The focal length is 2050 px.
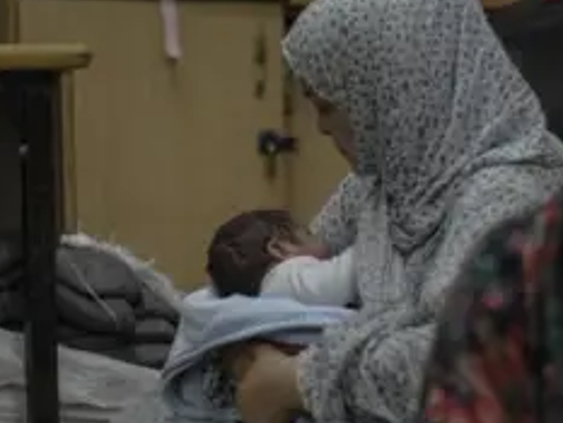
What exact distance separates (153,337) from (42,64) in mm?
481

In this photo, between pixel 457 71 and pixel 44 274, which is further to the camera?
pixel 44 274

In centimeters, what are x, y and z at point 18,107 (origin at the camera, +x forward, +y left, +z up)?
(266, 33, 13)

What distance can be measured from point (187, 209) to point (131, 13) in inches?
13.5

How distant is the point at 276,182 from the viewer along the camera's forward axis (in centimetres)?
363

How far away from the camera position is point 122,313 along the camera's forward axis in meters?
2.87

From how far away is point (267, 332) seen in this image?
230cm

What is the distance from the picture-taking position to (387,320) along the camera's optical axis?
7.15ft

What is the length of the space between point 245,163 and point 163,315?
69 cm

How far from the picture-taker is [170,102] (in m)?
3.53

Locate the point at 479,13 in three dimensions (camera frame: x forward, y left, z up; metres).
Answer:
(2.26, -0.22, 0.22)

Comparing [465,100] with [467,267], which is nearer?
[467,267]

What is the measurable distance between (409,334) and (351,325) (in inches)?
3.5

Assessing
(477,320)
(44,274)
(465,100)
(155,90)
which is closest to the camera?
(477,320)

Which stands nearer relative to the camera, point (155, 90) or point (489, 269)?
point (489, 269)

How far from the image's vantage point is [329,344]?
219 cm

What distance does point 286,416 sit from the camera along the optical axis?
2.30 m

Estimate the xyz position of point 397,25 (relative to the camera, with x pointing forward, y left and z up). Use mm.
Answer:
(2210, -124, 199)

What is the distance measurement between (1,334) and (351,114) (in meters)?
0.75

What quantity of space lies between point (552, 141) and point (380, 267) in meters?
0.24

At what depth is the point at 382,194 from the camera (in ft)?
7.56

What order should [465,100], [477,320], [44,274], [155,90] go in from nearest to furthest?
[477,320], [465,100], [44,274], [155,90]

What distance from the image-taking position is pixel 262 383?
229 centimetres
